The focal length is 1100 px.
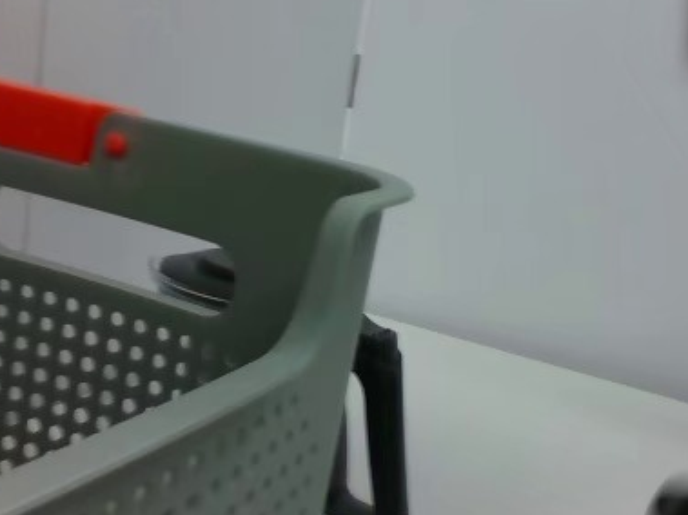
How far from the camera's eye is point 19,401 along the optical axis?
0.419m

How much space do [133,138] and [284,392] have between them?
14.7 cm

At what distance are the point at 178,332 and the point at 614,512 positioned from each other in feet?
1.049

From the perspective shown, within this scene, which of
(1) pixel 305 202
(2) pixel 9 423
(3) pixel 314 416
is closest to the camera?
(3) pixel 314 416

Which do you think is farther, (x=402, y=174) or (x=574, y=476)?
(x=402, y=174)

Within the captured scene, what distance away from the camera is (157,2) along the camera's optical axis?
2.042 ft

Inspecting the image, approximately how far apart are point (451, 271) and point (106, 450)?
70.6cm

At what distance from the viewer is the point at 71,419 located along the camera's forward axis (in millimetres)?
410

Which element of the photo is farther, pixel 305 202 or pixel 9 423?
pixel 9 423

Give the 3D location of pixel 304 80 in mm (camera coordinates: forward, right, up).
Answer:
(813, -29, 130)

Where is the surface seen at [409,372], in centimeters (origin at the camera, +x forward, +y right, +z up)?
(78.0, 4.6, -8.2)

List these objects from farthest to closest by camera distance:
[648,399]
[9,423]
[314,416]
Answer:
[648,399], [9,423], [314,416]

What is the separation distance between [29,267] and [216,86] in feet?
1.031

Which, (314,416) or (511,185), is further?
(511,185)

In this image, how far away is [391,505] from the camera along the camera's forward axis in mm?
477

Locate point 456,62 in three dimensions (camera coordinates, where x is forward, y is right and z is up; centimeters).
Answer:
(85.8, 8.7, 15.1)

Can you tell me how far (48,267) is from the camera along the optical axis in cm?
41.0

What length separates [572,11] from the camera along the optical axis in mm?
819

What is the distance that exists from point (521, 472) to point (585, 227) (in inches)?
10.42

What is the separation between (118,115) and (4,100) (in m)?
0.048

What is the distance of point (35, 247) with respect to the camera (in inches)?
22.64

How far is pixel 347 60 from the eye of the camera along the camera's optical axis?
87.5 cm

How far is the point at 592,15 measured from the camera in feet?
2.670
